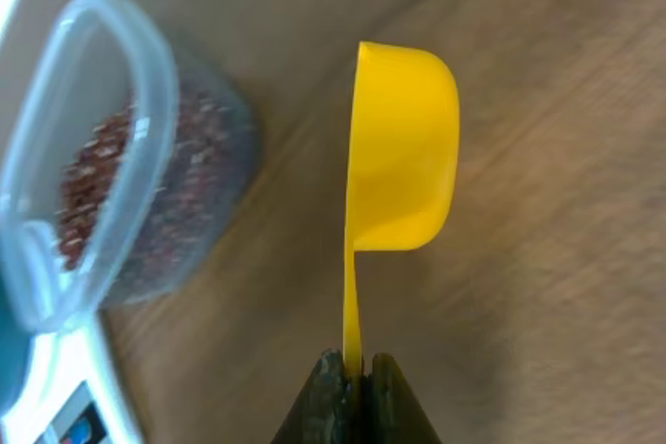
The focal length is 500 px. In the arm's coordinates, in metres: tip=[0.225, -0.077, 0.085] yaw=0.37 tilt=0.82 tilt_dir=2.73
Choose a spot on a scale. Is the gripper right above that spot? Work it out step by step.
Scale: at (68, 424)
Spot straight below the gripper: (536, 321)
Offset right in the image ~ -0.303 m
Offset up in the image ~ -0.092 m
Image right, in the arm's axes = (cos(yaw), sin(yaw)) = (cos(0.37), sin(0.37)) = (0.932, 0.362)
Image up, in the arm's axes = (-sin(yaw), cos(yaw)) = (-0.362, 0.932)
Move = offset right * image right + offset up * image up = -0.303 * (0.932, 0.362) + (-0.092) * (-0.362, 0.932) = (-0.249, -0.195) m
New position = tip + move = (0.225, -0.077) + (-0.249, -0.195) = (-0.024, -0.272) m
Distance to move = sqrt((-0.249)**2 + (-0.195)**2) = 0.316 m
Lined up (within 0.02 m)? 0.316 >= 0.02, so no
